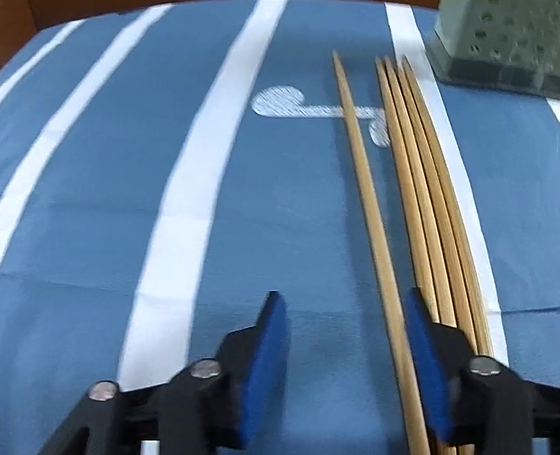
Prompt: Identify the one closer to the camera: pixel (237, 435) or pixel (421, 246).
Response: Pixel (237, 435)

Prompt: Identify the one closer to the camera: pixel (414, 292) or pixel (389, 170).
Response: Pixel (414, 292)

Prompt: Identify the one closer to the camera: pixel (162, 343) or pixel (335, 206).
Response: Pixel (162, 343)

Prompt: What is the depth value of pixel (189, 256)? Report lengths in meters.
Response: 0.16 meters

Prompt: If I drew a straight line from pixel (335, 206) to pixel (414, 292), how long would it be? Report lengths in meters.
Response: 0.07 meters

